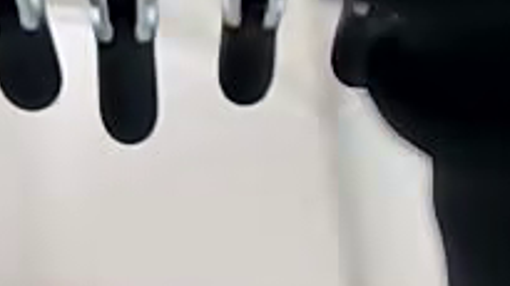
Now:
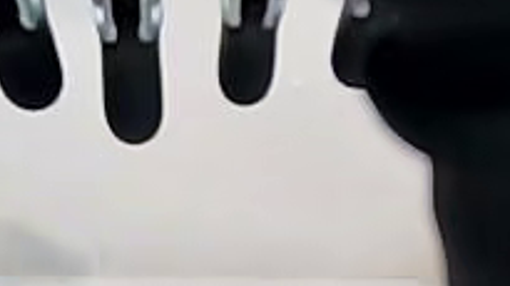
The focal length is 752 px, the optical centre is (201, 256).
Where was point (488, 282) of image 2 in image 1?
on the gripper
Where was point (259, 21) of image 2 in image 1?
on the gripper
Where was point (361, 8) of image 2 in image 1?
on the gripper
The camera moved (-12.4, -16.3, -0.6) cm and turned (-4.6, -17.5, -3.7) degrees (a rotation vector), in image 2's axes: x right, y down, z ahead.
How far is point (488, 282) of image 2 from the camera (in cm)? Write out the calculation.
Match in image 1: it moves with the camera, so can't triangulate
Estimated depth: about 6.8 cm
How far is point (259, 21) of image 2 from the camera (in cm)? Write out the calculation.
Match in image 1: it moves with the camera, so can't triangulate
Estimated depth: about 15.6 cm
